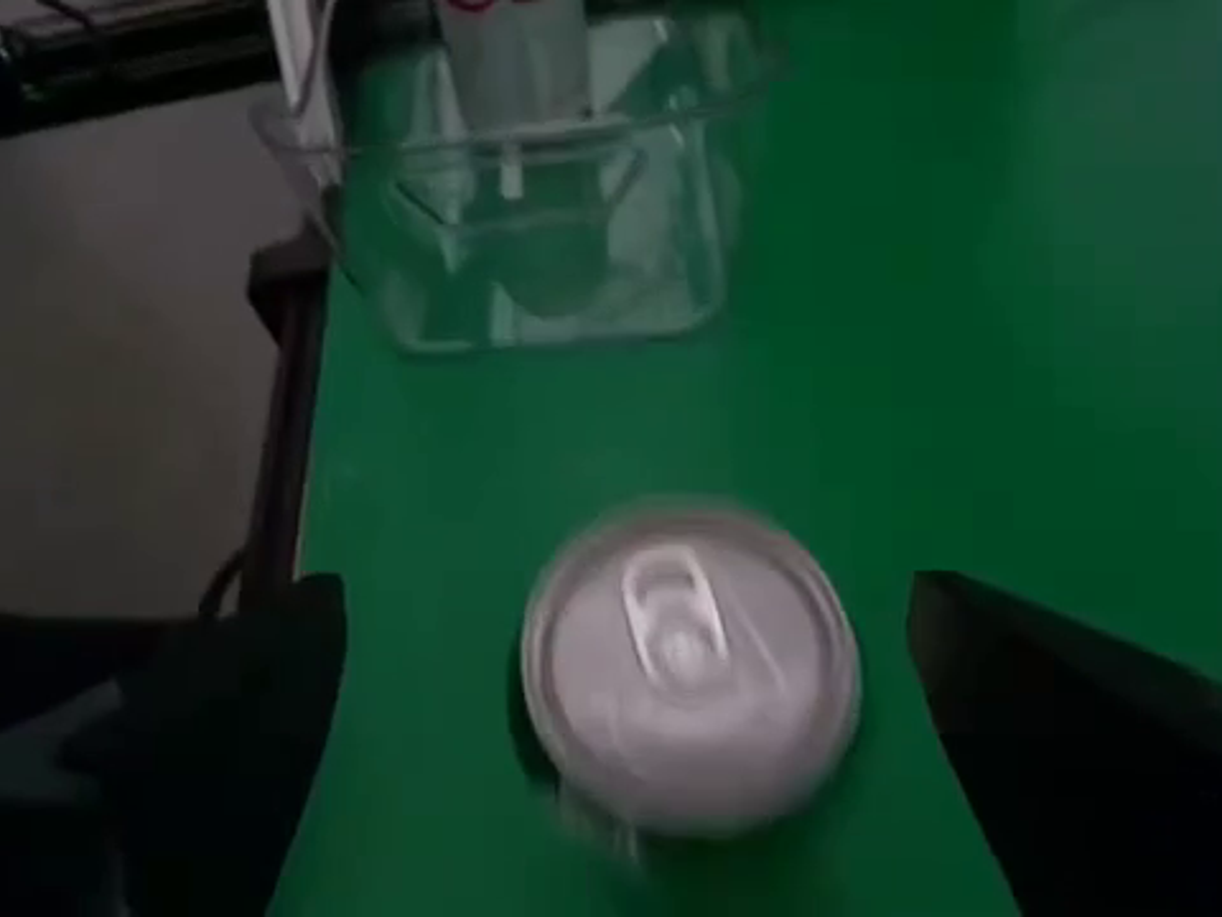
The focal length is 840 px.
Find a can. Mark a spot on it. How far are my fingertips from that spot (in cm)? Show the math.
Where the fingertips would meet: pixel (613, 608), depth ≈ 10.9 cm
Can: pixel (515, 39), depth ≈ 36.6 cm
Ahead = object depth − fingertip depth = 36.6 − 10.9 = 25.7 cm
Right of the fingertips ≈ -1.8 cm
Down from the fingertips ≈ -20.7 cm
Straight-line distance = √(ahead² + right² + down²) = √(25.7² + (-1.8)² + (-20.7)²) = 33.0 cm
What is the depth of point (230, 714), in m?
0.08
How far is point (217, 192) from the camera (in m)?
0.45
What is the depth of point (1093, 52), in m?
0.37
